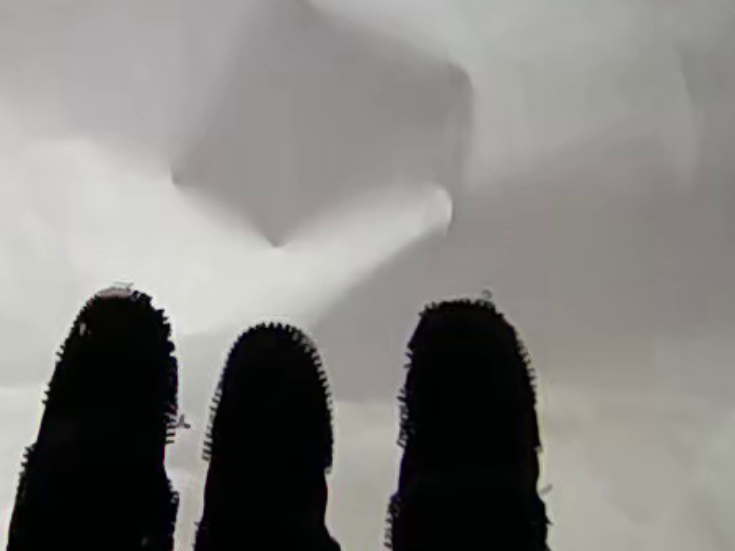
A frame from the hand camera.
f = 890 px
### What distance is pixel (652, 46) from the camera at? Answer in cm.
Looks like 93.0 cm.

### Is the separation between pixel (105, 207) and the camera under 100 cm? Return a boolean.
true

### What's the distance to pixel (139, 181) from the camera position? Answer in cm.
67.0 cm or so.

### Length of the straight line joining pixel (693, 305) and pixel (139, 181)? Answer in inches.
Somewhere around 22.1 in.

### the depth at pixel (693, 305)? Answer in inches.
It's 36.8 in away.

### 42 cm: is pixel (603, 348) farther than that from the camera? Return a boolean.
true

